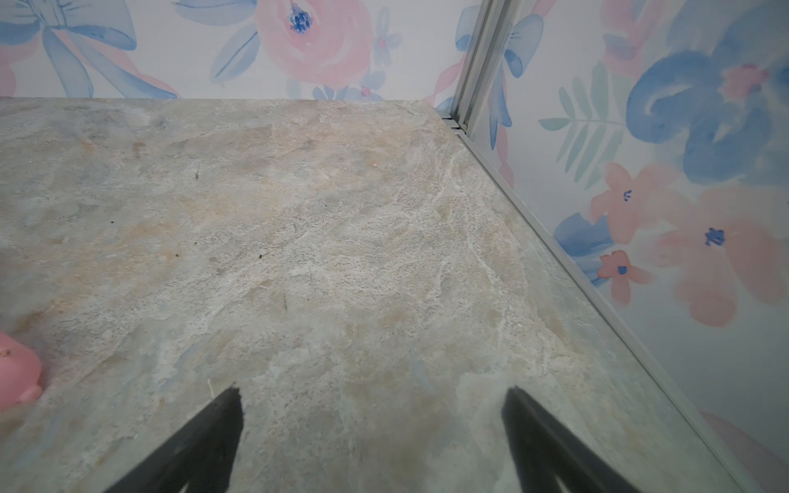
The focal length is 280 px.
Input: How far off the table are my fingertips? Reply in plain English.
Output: The drop is 6.9 centimetres.
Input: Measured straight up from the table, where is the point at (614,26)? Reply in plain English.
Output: Its height is 13.5 centimetres.
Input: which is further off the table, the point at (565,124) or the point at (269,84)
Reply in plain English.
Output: The point at (565,124) is higher.
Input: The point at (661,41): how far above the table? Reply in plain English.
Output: It's 13.5 centimetres up.
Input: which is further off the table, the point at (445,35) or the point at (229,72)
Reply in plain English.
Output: It's the point at (445,35).
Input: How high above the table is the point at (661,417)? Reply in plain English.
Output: Its height is 0.0 centimetres.
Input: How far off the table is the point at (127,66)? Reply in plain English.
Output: It's 3.3 centimetres up.
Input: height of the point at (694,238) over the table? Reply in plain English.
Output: It's 4.5 centimetres up.
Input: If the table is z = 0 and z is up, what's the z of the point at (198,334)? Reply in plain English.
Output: Its height is 0.0 centimetres.
